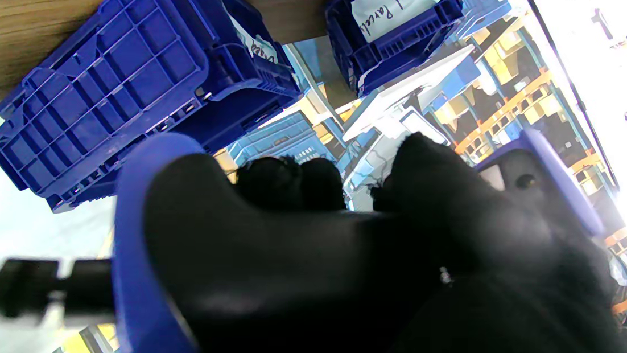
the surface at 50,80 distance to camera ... 27.9cm
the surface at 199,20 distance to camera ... 25.6cm
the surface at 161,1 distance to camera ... 24.8cm
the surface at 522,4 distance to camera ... 115.4cm
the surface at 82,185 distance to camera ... 32.2cm
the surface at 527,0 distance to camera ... 117.7cm
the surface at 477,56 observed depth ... 101.3cm
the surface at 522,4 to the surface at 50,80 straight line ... 145.6cm
